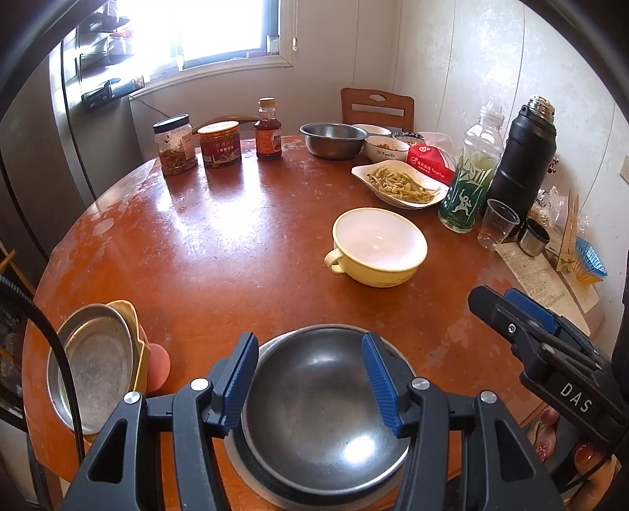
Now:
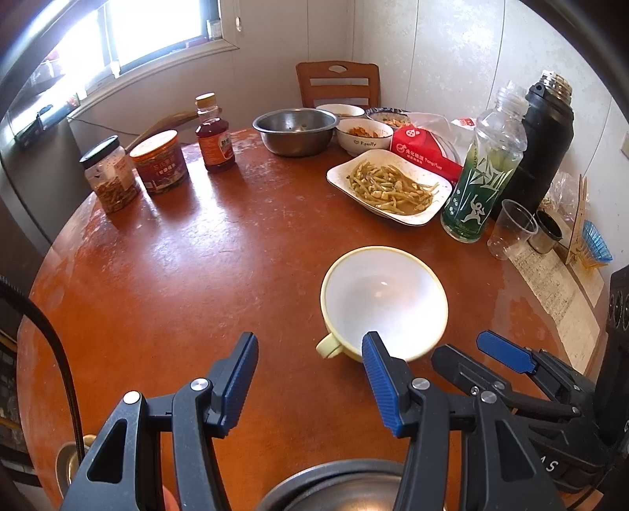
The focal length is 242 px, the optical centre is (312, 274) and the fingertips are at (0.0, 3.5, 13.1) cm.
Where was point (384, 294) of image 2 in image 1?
[380, 248]
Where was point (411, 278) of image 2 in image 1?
[402, 235]
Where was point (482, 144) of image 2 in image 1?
[467, 148]
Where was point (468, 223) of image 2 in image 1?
[458, 213]
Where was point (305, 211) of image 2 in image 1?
[331, 193]
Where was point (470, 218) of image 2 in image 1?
[459, 209]
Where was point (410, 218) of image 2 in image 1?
[410, 204]
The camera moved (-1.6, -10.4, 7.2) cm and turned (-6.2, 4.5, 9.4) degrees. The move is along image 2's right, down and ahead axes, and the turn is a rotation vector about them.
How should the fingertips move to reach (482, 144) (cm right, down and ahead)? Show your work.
Match in image 1: (467, 148)
Lens distortion: too large to triangulate
Depth by eye ≈ 18.8 cm
Right of the camera ≈ 18.9 cm
Down from the camera ≈ -14.4 cm
Offset = (right, down, depth) − fingertips = (18.9, -14.4, 18.8) − (0.0, 3.5, 13.1) = (18.9, -17.9, 5.7) cm
Between the fingers? no
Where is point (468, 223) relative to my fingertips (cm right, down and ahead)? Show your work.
Match in image 1: (458, 213)
Lens distortion: too large to triangulate
Depth by eye ≈ 26.5 cm
Right of the camera ≈ 20.6 cm
Down from the camera ≈ -6.7 cm
Offset = (right, down, depth) − fingertips = (20.6, -6.7, 26.5) − (0.0, 3.5, 13.1) = (20.6, -10.2, 13.4) cm
Between the fingers? no
